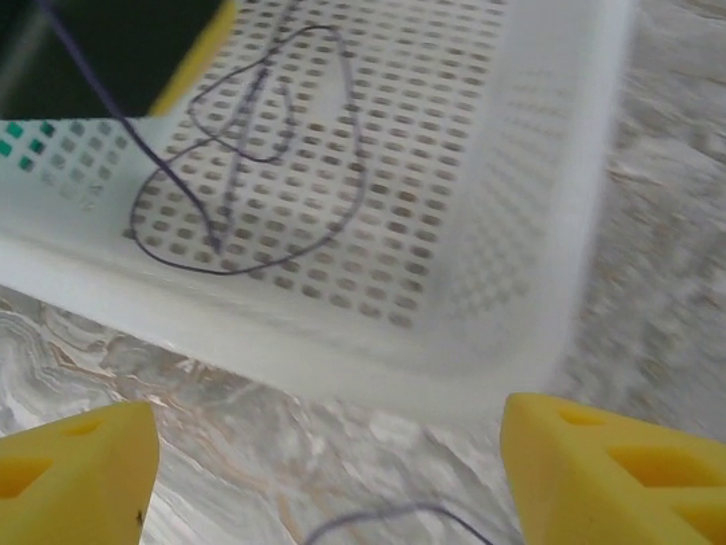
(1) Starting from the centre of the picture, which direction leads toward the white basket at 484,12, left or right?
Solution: Right
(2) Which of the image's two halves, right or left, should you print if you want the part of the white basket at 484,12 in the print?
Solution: Right
